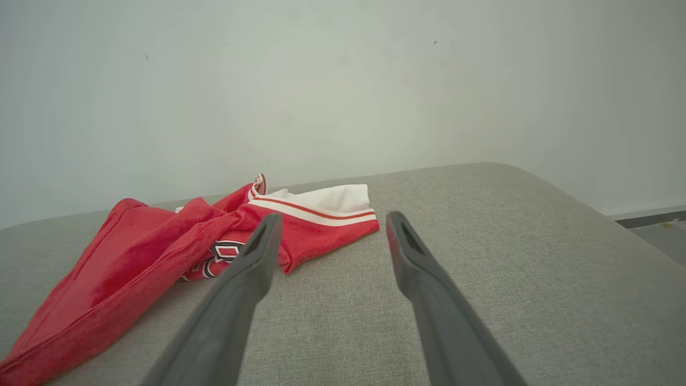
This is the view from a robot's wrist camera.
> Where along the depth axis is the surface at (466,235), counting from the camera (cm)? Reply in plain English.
The surface at (466,235) sits about 27.8 centimeters away.
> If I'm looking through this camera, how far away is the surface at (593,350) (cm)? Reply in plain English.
That's 16.3 centimeters.
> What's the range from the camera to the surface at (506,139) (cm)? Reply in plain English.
Depth: 58.1 centimeters.
